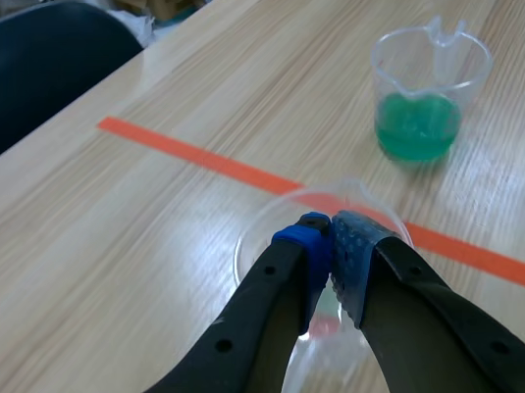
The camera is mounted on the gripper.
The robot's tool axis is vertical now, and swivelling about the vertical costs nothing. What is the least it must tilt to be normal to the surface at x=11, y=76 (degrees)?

58 degrees

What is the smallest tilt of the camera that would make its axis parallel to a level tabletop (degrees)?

48 degrees

